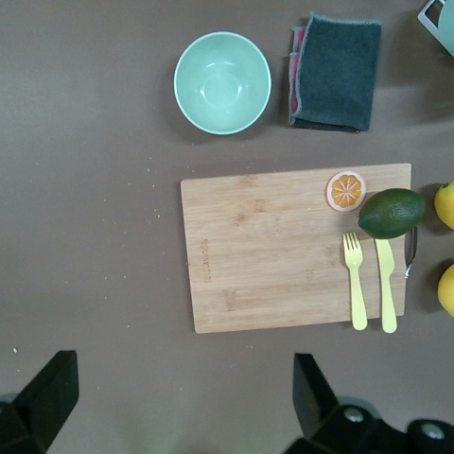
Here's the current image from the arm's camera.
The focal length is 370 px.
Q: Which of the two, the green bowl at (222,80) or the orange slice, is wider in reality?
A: the green bowl
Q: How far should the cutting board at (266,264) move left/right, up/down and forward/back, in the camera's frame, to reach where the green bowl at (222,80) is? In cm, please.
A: 6.7 cm left, 25.1 cm up and 6.1 cm back
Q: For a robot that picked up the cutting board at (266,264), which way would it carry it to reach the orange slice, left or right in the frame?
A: right
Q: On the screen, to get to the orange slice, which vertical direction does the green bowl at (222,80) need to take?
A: down
